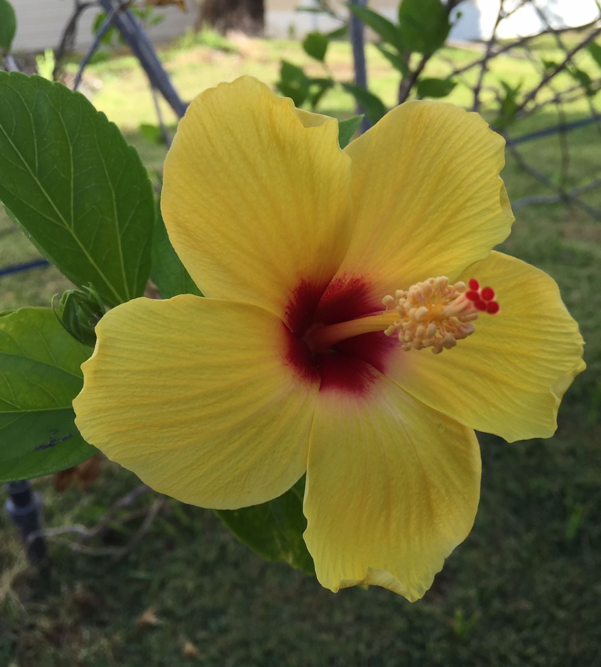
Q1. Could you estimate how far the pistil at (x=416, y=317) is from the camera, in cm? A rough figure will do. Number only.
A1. 26

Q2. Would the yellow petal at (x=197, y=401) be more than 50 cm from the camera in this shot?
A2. No.

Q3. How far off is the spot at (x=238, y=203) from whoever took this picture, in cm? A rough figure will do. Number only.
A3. 26

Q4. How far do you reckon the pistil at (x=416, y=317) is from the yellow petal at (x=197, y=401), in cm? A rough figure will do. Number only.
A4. 6

